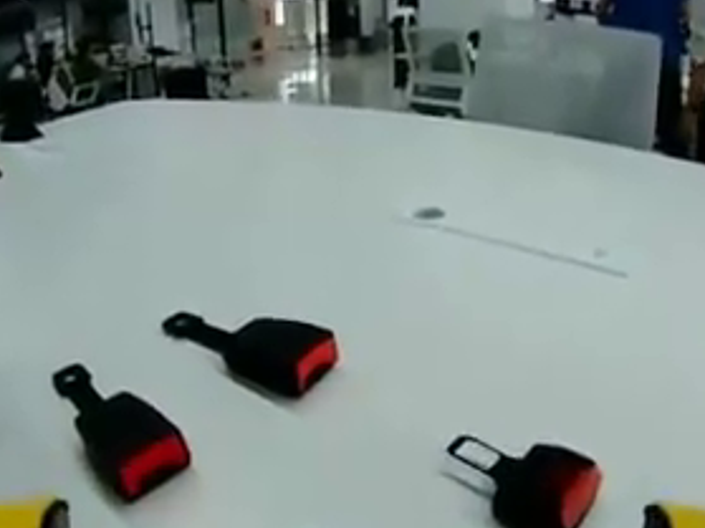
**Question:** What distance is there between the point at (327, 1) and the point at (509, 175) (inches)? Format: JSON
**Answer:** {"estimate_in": 239.7}

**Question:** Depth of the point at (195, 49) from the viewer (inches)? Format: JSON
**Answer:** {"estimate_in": 239.9}

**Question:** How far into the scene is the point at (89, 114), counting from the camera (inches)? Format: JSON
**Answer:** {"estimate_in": 67.8}

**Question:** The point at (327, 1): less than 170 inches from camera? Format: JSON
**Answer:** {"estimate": false}

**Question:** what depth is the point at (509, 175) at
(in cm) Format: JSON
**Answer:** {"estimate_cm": 80.9}

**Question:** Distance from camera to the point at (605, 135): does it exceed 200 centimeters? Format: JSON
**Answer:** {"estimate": false}

